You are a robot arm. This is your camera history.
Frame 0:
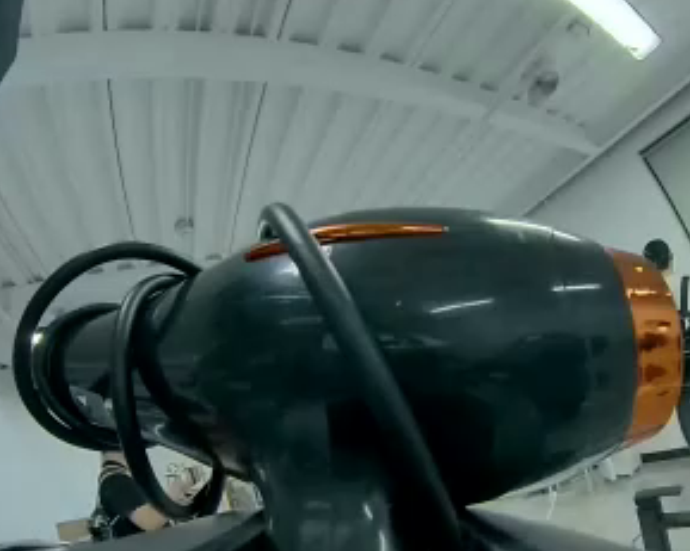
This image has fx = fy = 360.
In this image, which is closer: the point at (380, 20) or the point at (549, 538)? the point at (549, 538)
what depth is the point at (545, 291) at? 0.06 meters
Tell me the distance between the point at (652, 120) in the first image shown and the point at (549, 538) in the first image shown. 3.83 meters
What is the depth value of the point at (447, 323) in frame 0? 0.06 meters
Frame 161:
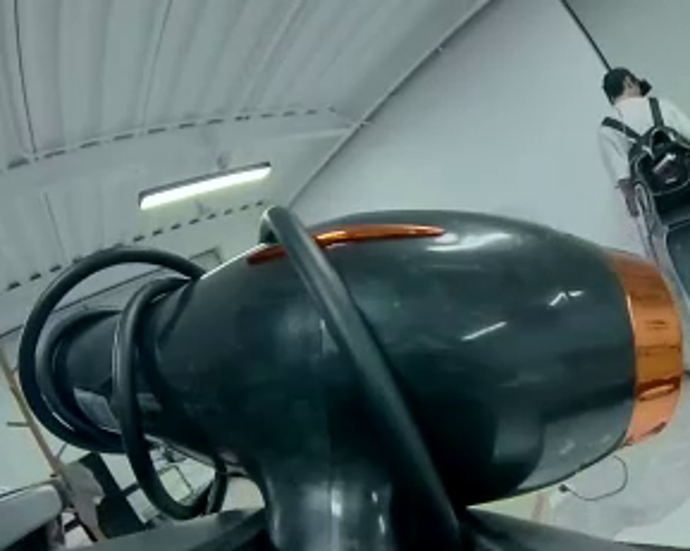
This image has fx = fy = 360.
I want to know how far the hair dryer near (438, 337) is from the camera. 0.06 meters
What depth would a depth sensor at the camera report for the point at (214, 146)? 2.80 meters
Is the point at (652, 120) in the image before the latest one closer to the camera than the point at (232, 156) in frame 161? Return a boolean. true
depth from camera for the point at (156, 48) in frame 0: 1.31 meters
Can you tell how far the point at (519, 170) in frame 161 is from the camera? 2.77 meters
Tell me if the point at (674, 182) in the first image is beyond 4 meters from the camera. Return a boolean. false
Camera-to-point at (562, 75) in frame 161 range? 2.31 meters
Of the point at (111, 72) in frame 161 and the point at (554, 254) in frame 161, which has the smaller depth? the point at (554, 254) in frame 161
